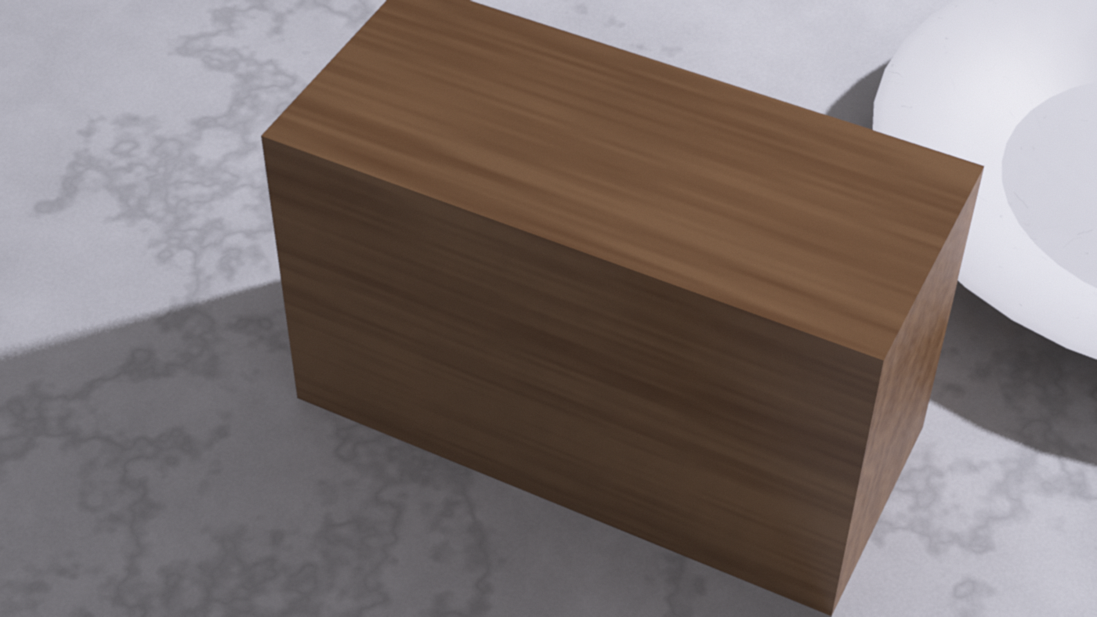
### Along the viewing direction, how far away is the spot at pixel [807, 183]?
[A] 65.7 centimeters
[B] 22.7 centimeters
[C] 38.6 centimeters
C

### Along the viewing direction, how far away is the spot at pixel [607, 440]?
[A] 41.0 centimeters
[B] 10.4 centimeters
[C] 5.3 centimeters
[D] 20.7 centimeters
A

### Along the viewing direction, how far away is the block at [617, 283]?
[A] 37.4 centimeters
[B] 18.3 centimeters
A

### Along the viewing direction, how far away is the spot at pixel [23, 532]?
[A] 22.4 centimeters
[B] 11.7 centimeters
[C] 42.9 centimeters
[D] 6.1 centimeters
C

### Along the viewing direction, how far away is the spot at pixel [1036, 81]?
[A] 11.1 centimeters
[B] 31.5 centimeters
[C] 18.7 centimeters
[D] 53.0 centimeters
D

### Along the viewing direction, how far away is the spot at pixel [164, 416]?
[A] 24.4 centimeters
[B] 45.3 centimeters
B

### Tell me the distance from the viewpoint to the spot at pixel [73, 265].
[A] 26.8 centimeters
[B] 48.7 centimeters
B

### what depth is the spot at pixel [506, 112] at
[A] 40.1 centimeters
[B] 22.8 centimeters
A

